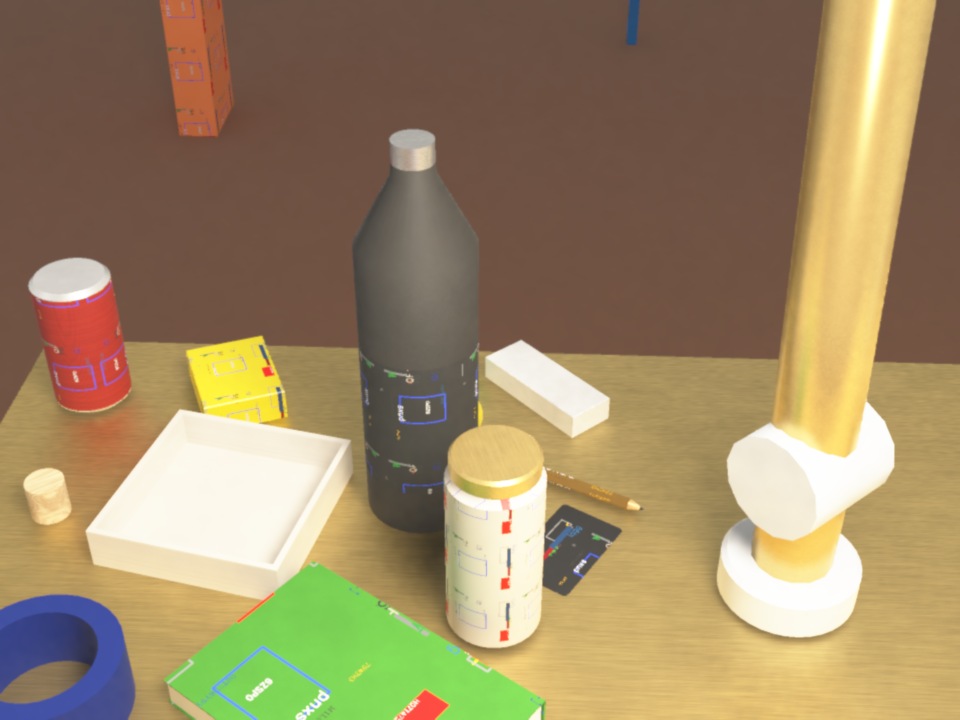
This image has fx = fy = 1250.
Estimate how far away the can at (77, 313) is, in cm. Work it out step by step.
Physical size ≈ 13.3 cm
Edges: (64, 259), (100, 410)
Size in pixels = √((100 - 64)² + (410 - 259)²) = 155 px
Distance = focal length × physical size / size in pixels = 1250 × 13.3 / 155 = 107.3 cm
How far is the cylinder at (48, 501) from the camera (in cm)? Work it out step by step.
Physical size ≈ 4.2 cm
Edges: (40, 470), (54, 523)
Size in pixels = √((54 - 40)² + (523 - 470)²) = 55 px
Distance = focal length × physical size / size in pixels = 1250 × 4.2 / 55 = 95.5 cm
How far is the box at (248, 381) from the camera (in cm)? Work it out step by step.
Physical size ≈ 7.1 cm
Edges: (195, 392), (277, 375)
Size in pixels = √((277 - 195)² + (392 - 375)²) = 84 px
Distance = focal length × physical size / size in pixels = 1250 × 7.1 / 84 = 105.7 cm
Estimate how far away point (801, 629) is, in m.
0.868
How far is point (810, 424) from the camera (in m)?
0.795
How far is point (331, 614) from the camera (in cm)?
86.5
